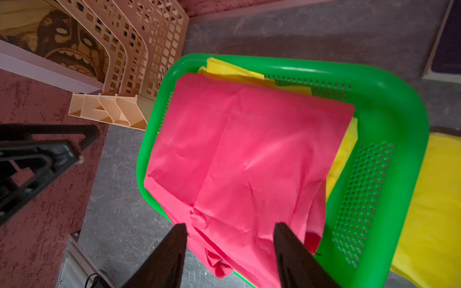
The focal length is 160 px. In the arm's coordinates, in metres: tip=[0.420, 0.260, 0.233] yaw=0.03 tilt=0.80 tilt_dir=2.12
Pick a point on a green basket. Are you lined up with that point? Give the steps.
Green basket: at (399, 112)
Going straight down, the gripper lands at: (270, 208)
Gap right in the image ≈ 0.130 m
Gap up in the image ≈ 0.092 m
Image right, in the arm's axes = (cos(yaw), sin(yaw)) = (cos(0.03), sin(0.03)) = (1.000, 0.030)
Image up, in the arm's axes = (-sin(yaw), cos(yaw)) = (-0.030, 1.000)
Move = gap right × image right + gap up × image up = 0.130 × (1.000, 0.030) + 0.092 × (-0.030, 1.000) = (0.127, 0.096) m
New position = tip + move = (0.420, 0.260) + (0.127, 0.096) = (0.547, 0.356) m
Length of the move = √(0.127² + 0.096²) = 0.159 m
Lined up (within 0.02 m)? 0.159 ≥ 0.02, so no
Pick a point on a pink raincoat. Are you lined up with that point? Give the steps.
Pink raincoat: at (236, 150)
Going straight down, the gripper lands at: (270, 208)
Gap right in the image ≈ -0.041 m
Gap up in the image ≈ 0.066 m
Image right, in the arm's axes = (cos(yaw), sin(yaw)) = (cos(0.03), sin(0.03)) = (1.000, 0.030)
Image up, in the arm's axes = (-sin(yaw), cos(yaw)) = (-0.030, 1.000)
Move = gap right × image right + gap up × image up = -0.041 × (1.000, 0.030) + 0.066 × (-0.030, 1.000) = (-0.043, 0.065) m
New position = tip + move = (0.420, 0.260) + (-0.043, 0.065) = (0.377, 0.325) m
Length of the move = √((-0.043)² + 0.065²) = 0.078 m
Lined up (within 0.02 m)? 0.078 ≥ 0.02, so no
